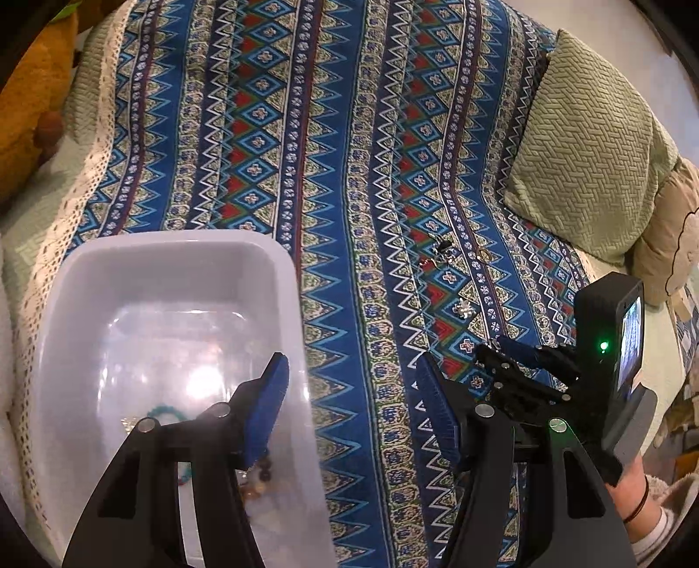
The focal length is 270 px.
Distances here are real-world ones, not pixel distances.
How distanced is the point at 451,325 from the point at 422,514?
0.174 meters

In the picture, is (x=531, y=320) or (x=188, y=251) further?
(x=531, y=320)

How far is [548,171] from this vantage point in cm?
27.9

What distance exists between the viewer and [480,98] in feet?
0.862

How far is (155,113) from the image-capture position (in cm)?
20.4

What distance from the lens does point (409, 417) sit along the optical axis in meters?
0.194

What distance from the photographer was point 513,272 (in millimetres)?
285

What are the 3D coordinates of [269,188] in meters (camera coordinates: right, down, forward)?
(-0.088, -0.114, 0.277)

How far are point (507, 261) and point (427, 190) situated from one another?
13.8 centimetres

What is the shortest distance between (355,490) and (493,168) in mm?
433

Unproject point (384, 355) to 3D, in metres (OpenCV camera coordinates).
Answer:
(0.030, 0.054, 0.219)

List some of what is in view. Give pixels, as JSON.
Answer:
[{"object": "beige cushion", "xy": [669, 236]}, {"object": "clear plastic bin", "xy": [175, 280]}, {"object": "orange-brown plush", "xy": [31, 101]}, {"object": "green woven pillow", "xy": [586, 149]}, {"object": "teal bead bracelet", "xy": [168, 411]}]

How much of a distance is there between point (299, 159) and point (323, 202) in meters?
0.060

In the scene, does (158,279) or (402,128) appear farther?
(402,128)

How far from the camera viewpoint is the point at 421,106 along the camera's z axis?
0.271 metres

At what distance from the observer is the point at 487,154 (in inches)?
12.62

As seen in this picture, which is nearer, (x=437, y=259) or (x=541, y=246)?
(x=437, y=259)

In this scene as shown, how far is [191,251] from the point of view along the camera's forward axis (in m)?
0.171
